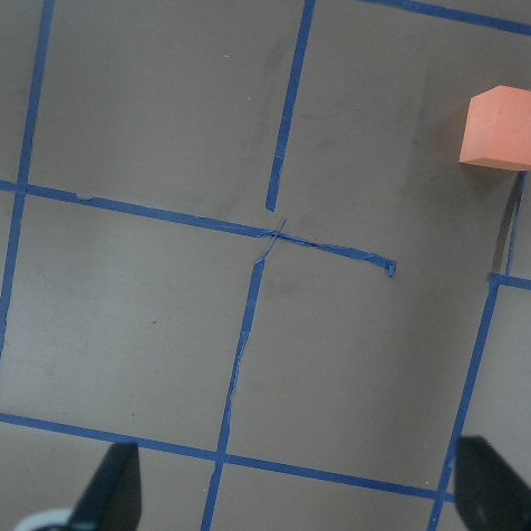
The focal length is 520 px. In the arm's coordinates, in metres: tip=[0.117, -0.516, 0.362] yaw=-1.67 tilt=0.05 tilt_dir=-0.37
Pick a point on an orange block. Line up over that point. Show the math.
Orange block: at (512, 123)
Spot straight below the gripper: (265, 302)
Offset right in the image ~ 0.213 m
Offset up in the image ~ 0.161 m
Image right, in the arm's axes = (cos(yaw), sin(yaw)) = (cos(-1.67), sin(-1.67)) = (-0.099, -0.995)
Image up, in the arm's axes = (-sin(yaw), cos(yaw)) = (0.995, -0.099)
Move = offset right * image right + offset up * image up = 0.213 * (-0.099, -0.995) + 0.161 * (0.995, -0.099) = (0.139, -0.228) m
Target = tip + move = (0.117, -0.516) + (0.139, -0.228) = (0.256, -0.744) m
Length of the move = sqrt(0.139**2 + (-0.228)**2) = 0.267 m
Lined up already (within 0.02 m)? 0.267 >= 0.02, so no
